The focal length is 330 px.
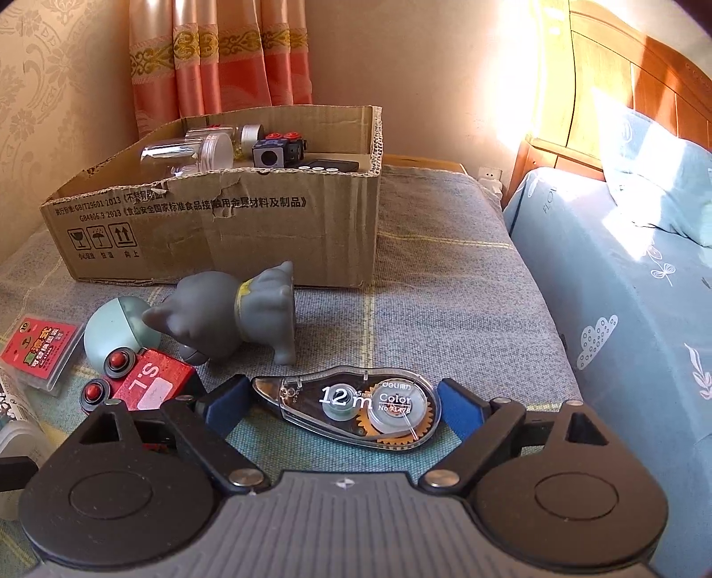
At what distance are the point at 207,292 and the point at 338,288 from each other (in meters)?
0.089

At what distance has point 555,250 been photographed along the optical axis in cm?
65.8

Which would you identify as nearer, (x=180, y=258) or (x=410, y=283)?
(x=180, y=258)

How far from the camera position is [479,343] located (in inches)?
7.21

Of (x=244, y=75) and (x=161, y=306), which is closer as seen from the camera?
(x=161, y=306)

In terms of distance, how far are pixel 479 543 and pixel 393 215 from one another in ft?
0.910

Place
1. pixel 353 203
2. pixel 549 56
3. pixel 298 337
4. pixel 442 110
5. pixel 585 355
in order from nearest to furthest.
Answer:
pixel 353 203, pixel 298 337, pixel 585 355, pixel 549 56, pixel 442 110

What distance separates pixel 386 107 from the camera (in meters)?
0.914

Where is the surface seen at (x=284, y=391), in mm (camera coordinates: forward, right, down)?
(137, -26, 37)

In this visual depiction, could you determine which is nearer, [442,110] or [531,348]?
[531,348]

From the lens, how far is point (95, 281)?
214 mm

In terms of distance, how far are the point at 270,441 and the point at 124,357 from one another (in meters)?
0.082

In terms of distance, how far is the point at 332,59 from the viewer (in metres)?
0.809

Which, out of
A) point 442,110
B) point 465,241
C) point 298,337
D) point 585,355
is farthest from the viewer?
point 442,110

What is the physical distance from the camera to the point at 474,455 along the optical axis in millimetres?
64

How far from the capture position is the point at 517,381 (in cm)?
16.4

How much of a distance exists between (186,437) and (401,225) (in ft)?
0.814

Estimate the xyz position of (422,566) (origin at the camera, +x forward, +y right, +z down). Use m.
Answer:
(0.036, 0.011, 0.038)

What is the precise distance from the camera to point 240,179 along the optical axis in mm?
156

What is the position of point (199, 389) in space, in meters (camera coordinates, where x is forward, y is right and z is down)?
(0.138, -0.066, 0.038)

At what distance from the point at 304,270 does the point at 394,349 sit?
70 millimetres

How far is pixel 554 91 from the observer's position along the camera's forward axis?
2.115 feet

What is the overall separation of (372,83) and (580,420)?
42.08 inches
